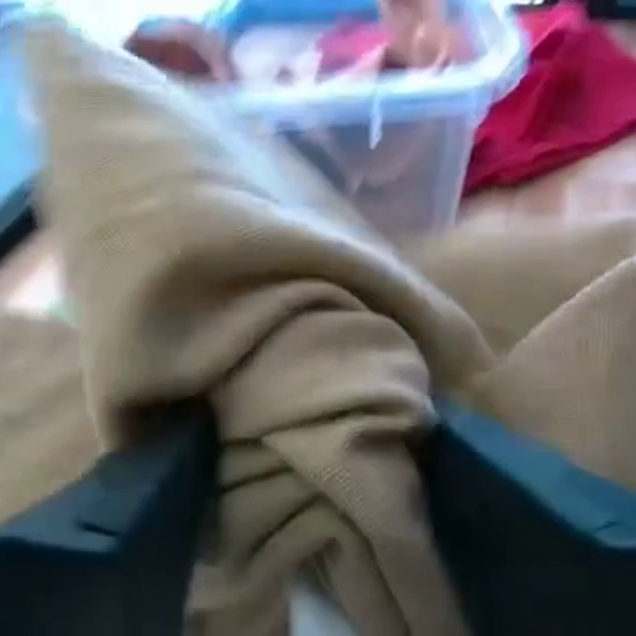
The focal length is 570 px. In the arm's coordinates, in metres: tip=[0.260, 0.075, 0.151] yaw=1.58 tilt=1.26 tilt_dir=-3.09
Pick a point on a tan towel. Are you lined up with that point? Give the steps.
Tan towel: pixel (253, 306)
Spot straight below the gripper: (308, 422)
Gap right in the picture ≈ -0.007 m
Gap up in the picture ≈ 0.003 m
Picture right, in the arm's axes = (cos(yaw), sin(yaw)) = (cos(1.58), sin(1.58)) = (-0.009, 1.000)
Picture up, in the arm's axes = (-sin(yaw), cos(yaw)) = (-1.000, -0.009)
Move = gap right × picture right + gap up × picture up = -0.007 × (-0.009, 1.000) + 0.003 × (-1.000, -0.009) = (-0.003, -0.007) m
Goal = tip + move = (0.260, 0.075) + (-0.003, -0.007) = (0.257, 0.068) m
Length of the move = √((-0.003)² + (-0.007)²) = 0.008 m
Lined up (within 0.02 m)? 0.008 < 0.02, so yes
